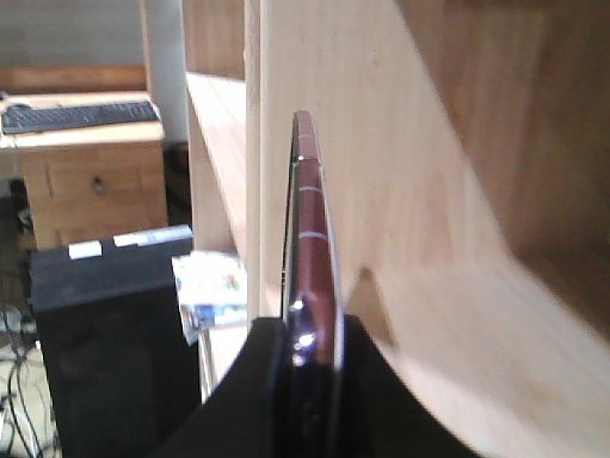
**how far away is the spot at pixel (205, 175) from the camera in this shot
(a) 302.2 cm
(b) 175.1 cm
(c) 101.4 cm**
c

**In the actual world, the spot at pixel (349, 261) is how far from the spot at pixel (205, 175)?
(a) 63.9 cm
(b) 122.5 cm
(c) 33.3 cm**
a

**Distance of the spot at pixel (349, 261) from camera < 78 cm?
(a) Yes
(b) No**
a

